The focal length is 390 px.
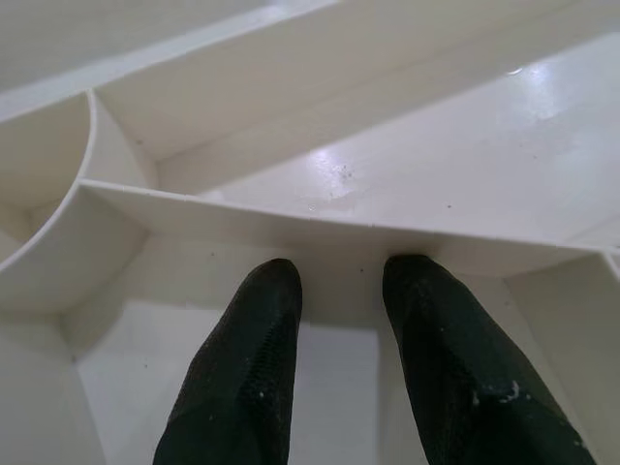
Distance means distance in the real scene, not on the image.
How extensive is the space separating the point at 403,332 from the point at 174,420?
45 millimetres

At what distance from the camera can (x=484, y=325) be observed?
2.57 inches

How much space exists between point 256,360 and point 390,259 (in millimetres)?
44

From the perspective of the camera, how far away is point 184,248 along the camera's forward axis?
111 millimetres

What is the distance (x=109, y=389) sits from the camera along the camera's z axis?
10.3 centimetres

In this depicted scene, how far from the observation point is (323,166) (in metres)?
0.12

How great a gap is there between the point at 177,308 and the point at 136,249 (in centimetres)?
2.0

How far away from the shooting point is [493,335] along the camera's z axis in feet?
0.21

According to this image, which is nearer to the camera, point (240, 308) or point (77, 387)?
point (240, 308)

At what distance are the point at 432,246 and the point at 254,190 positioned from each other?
5.2cm

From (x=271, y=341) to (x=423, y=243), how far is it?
42 mm

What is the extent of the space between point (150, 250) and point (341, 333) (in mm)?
58

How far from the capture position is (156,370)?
0.332 ft

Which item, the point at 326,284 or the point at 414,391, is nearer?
the point at 414,391

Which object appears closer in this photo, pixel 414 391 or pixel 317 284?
pixel 414 391

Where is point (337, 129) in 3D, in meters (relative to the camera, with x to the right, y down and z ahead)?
(0.010, -0.032, 0.128)

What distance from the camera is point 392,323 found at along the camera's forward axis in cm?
8.6

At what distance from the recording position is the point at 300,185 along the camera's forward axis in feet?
0.37

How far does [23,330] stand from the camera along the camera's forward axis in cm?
9.5

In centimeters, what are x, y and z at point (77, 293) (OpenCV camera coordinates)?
(-6.0, 1.7, 10.1)

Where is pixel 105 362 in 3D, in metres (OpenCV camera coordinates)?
(-0.054, 0.036, 0.104)
